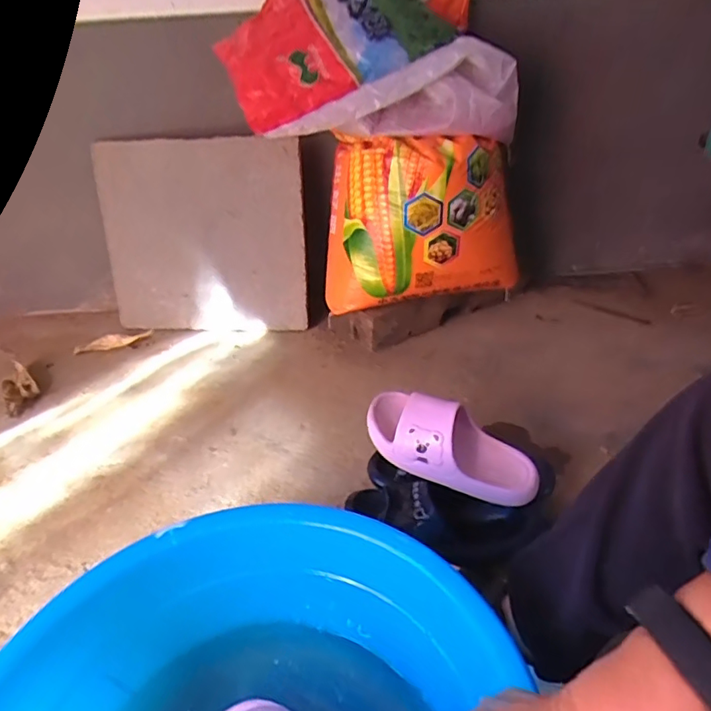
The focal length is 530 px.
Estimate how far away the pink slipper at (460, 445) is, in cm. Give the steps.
Edge pixels: (366, 415), (539, 478)
True size across the view ≈ 25.5 cm
Apparent size = √((539 − 366)² + (478 − 415)²) = 184 px
Depth = focal length × true size ÷ apparent size = 530 × 25.5 ÷ 184 = 73.5 cm
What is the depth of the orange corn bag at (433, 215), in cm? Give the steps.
Edge pixels: (328, 230), (513, 230)
True size across the view ≈ 37.3 cm
Apparent size = 513 − 328 = 185 px
Depth = focal length × true size ÷ apparent size = 530 × 37.3 ÷ 185 = 106.9 cm
